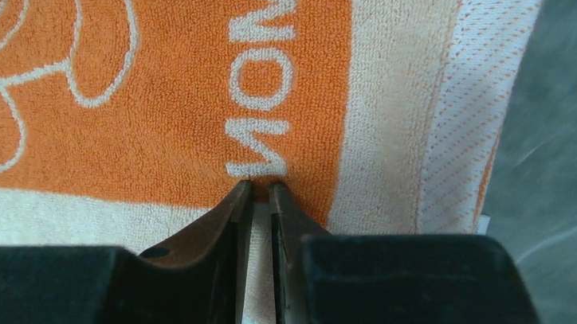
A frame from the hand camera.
The gripper must shift which way to line up with the barcode tag, left or right? Answer: Right
Looking at the image, does the towel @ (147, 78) sit to the right of the end effector? True or false? Answer: False
Teleop check — nudging the hand 70mm forward, would it still be short of the towel? True or false? Answer: False
